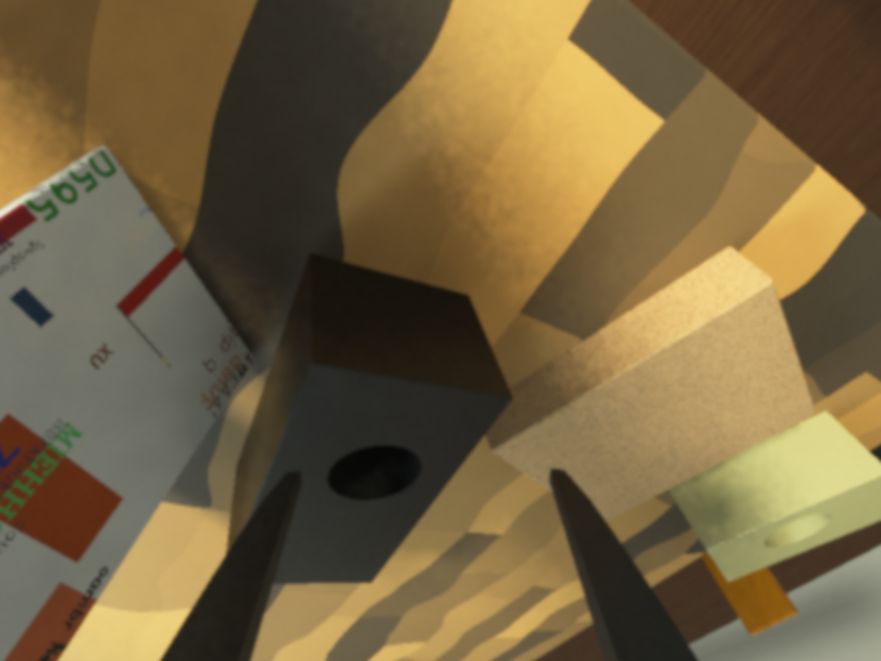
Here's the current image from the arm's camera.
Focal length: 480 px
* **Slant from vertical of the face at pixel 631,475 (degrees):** 90
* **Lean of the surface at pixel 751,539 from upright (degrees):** 88
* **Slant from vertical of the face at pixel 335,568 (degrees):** 90
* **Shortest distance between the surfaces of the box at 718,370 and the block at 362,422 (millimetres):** 36
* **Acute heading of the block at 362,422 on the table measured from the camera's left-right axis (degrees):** 64
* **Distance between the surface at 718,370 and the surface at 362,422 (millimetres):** 157
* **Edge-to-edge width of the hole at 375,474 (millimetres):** 31
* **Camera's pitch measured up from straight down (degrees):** 43
